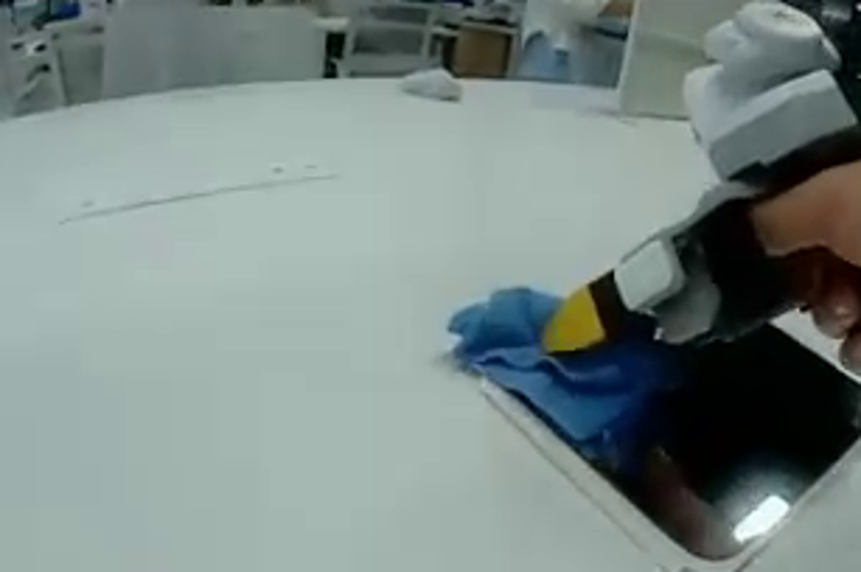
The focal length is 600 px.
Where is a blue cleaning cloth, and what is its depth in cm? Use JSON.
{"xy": [593, 393], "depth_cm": 29.9}
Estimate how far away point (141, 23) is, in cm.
84.9
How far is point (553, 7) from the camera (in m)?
1.448
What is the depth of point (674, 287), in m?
0.244
